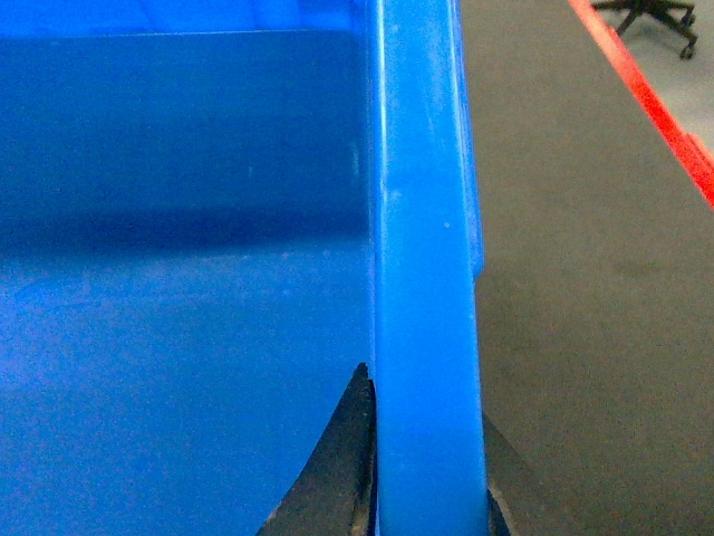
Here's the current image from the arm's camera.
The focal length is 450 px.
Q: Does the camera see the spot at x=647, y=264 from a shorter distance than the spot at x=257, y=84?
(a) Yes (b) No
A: b
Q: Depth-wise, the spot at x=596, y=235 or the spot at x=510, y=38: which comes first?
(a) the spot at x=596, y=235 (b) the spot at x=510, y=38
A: a
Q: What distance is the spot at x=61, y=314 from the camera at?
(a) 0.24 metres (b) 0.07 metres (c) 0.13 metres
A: a
